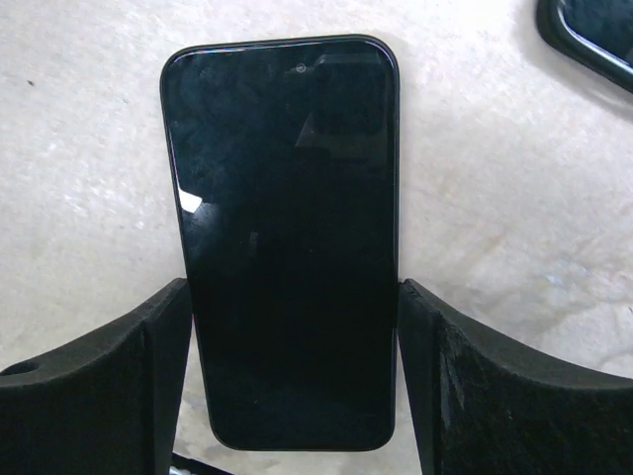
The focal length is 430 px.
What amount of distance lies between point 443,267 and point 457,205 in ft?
0.073

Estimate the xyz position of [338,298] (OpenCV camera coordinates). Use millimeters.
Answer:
(7, 21, 146)

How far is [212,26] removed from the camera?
131mm

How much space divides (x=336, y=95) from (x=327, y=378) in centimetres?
9.7

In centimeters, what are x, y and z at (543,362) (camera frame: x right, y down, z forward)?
(4.1, 2.3, 7.9)

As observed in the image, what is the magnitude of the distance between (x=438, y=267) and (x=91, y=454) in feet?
0.381

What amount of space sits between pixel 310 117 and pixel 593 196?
96 mm

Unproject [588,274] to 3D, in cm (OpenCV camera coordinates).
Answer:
(9.3, 1.3, 14.9)

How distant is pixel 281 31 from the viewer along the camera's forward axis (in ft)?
0.429

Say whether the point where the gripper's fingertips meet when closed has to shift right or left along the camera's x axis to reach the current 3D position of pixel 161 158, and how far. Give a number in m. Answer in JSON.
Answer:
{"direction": "left", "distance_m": 0.045}

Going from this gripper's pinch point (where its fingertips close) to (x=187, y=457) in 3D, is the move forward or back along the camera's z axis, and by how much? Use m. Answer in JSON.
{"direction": "forward", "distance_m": 0.027}

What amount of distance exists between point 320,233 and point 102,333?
7.1 centimetres

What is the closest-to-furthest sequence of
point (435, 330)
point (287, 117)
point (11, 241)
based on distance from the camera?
point (435, 330) < point (287, 117) < point (11, 241)

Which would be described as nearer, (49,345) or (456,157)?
(456,157)

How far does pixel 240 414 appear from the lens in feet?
0.528

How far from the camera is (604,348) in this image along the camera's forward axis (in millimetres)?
157

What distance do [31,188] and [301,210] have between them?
96mm

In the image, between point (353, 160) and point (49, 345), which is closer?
point (353, 160)

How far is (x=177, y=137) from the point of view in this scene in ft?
0.437

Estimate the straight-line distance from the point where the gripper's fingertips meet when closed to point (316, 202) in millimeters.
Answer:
32

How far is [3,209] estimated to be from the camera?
0.149 m

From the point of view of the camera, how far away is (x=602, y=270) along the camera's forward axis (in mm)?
149

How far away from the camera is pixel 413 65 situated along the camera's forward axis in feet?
0.435

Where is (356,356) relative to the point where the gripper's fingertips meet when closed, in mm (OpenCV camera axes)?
(21, 24, 2)

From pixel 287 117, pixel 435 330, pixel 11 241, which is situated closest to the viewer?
pixel 435 330

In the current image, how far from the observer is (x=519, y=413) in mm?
67
